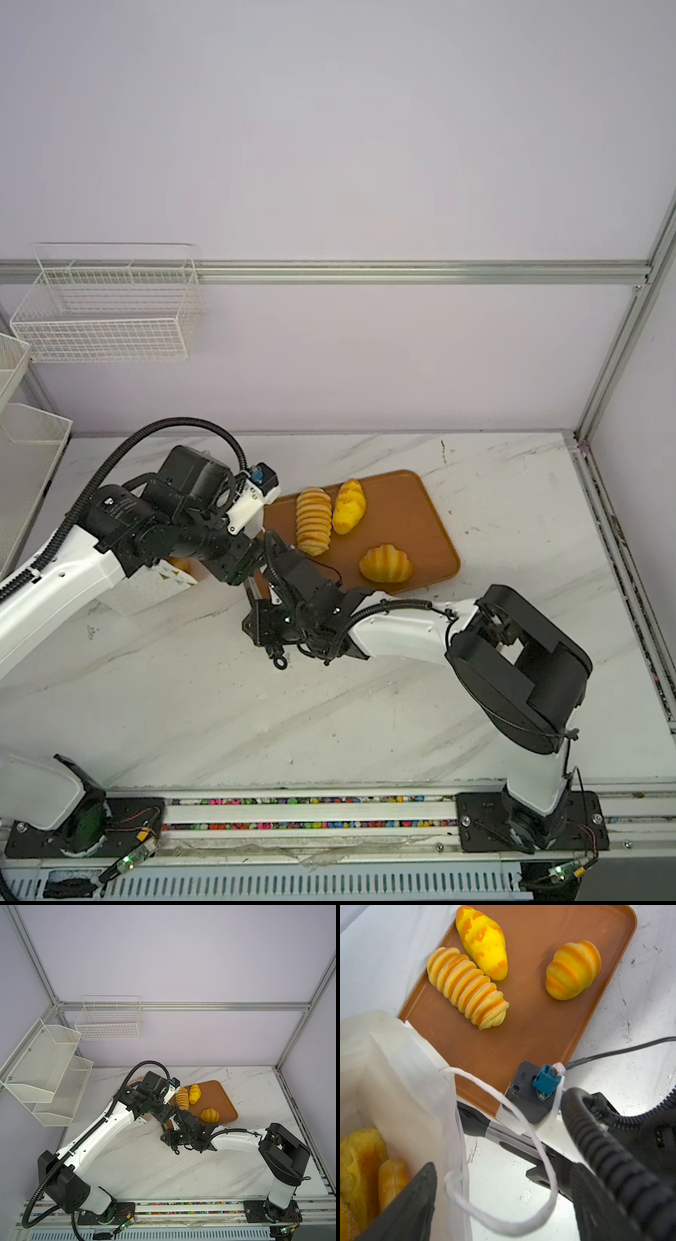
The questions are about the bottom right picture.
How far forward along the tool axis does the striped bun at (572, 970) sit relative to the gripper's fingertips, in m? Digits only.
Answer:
0.24
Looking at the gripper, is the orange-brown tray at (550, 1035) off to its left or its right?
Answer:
right
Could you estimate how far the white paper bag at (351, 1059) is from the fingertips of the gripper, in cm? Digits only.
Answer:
19
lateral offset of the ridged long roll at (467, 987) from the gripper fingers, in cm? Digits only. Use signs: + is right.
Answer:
-5
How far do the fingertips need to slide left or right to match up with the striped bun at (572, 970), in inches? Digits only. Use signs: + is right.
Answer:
4
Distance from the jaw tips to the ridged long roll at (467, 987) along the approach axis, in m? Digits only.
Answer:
0.24
